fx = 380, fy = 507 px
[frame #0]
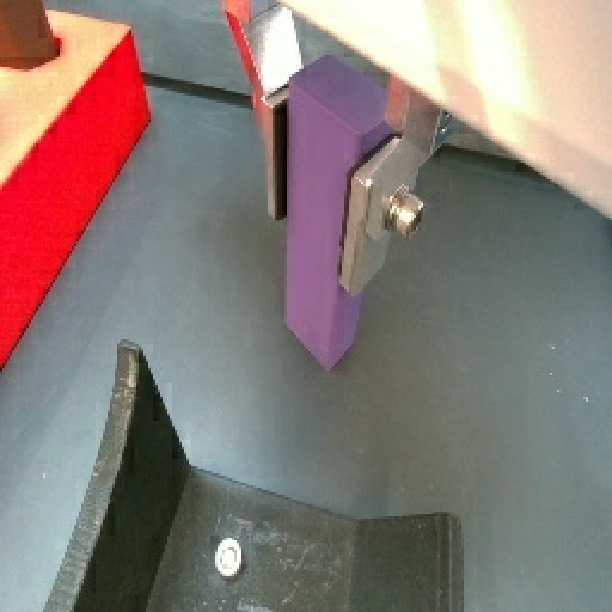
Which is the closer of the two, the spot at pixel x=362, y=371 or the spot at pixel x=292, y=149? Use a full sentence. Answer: Of the spot at pixel x=362, y=371 and the spot at pixel x=292, y=149, nearest the camera position is the spot at pixel x=292, y=149.
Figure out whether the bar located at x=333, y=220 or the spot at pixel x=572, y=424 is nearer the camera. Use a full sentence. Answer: In the depth comparison of the spot at pixel x=572, y=424 and the bar located at x=333, y=220, the closer one is the bar located at x=333, y=220.
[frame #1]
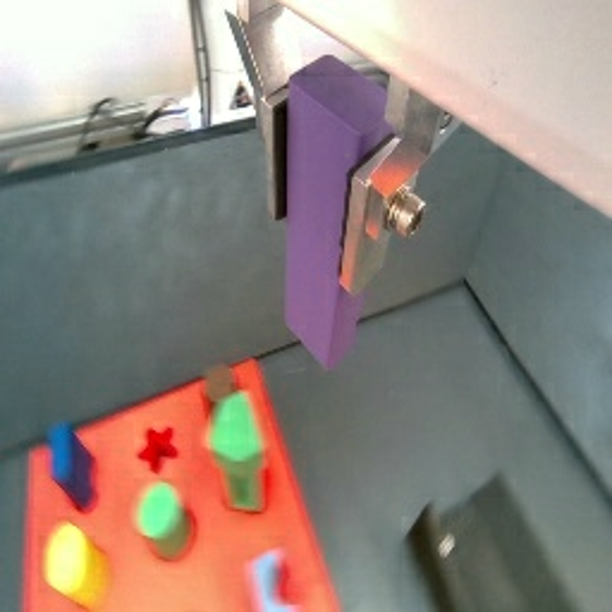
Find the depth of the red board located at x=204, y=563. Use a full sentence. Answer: From where the picture was taken, the red board located at x=204, y=563 is about 32.1 cm away.
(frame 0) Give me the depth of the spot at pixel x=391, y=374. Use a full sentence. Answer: The spot at pixel x=391, y=374 lies at roughly 18.7 cm from the camera.
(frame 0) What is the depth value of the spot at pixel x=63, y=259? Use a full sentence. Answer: The spot at pixel x=63, y=259 is at a depth of 21.0 cm.
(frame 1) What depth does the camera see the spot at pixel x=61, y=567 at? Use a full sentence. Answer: The camera is separated from the spot at pixel x=61, y=567 by 27.1 cm.
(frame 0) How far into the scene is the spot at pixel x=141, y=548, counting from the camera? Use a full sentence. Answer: In camera coordinates, the spot at pixel x=141, y=548 has a depth of 12.1 cm.
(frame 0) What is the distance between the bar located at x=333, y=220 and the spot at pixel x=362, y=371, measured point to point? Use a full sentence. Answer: The distance from the bar located at x=333, y=220 to the spot at pixel x=362, y=371 is 7.2 cm.
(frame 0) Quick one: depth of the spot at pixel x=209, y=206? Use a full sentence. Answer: From the lens, the spot at pixel x=209, y=206 is about 23.8 cm away.
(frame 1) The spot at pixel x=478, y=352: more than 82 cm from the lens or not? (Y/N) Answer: N
